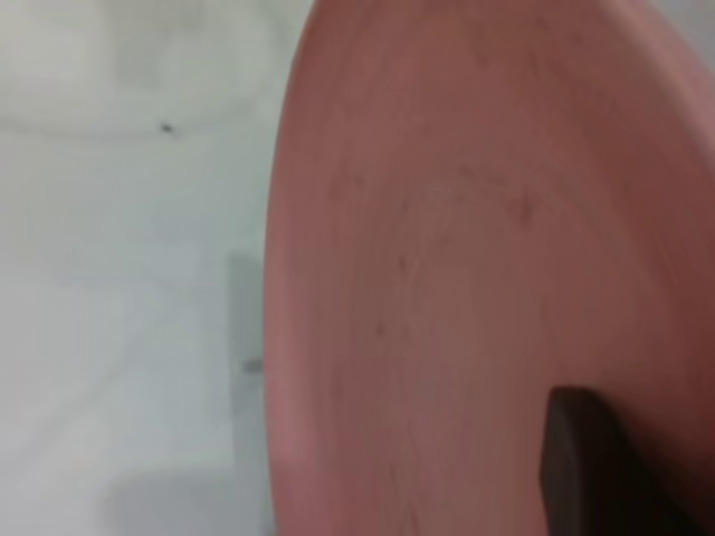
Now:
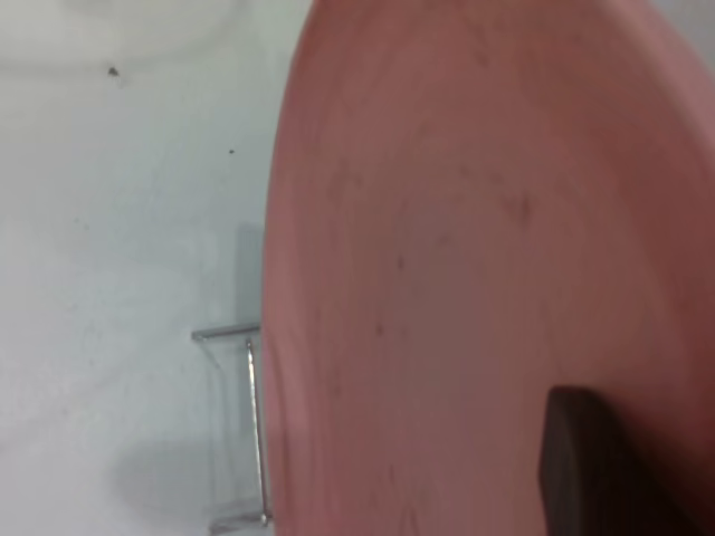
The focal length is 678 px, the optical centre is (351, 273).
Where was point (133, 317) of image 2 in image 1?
[185, 351]
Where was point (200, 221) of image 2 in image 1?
[241, 260]
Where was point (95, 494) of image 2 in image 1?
[158, 514]
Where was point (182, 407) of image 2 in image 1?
[233, 431]
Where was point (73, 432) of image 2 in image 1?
[136, 458]
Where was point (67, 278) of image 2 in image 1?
[126, 317]
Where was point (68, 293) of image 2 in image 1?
[127, 330]
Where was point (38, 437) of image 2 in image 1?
[106, 464]
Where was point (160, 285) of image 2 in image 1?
[208, 320]
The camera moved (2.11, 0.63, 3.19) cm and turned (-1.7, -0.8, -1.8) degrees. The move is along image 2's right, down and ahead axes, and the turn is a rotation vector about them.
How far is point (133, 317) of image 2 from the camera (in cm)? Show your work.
In image 1: (185, 351)
Lens distortion: small
Corrected for the turn = (185, 351) rotated by (1.7, 0.8, 1.8) degrees = (193, 325)
Parallax in x = 193 - 133 = 60 px
Pixels from centre = 193 - 351 = -158 px
Depth = (focal length × move right - pixels from centre × move ahead) / parallax = (678 × 2.11 - (-158) × 3.19) / 60 = (1430.58 - (-504.02)) / 60 = 1934.6 / 60 = 32.2 cm
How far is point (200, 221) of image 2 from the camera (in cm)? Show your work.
In image 1: (241, 260)
Lens distortion: small
Corrected for the turn = (241, 260) rotated by (1.7, 0.8, 1.8) degrees = (251, 237)
Parallax in x = 251 - 200 = 51 px
Pixels from centre = 251 - 351 = -100 px
Depth = (focal length × move right - pixels from centre × move ahead) / parallax = (678 × 2.11 - (-100) × 3.19) / 51 = (1430.58 - (-319)) / 51 = 1749.58 / 51 = 34.3 cm
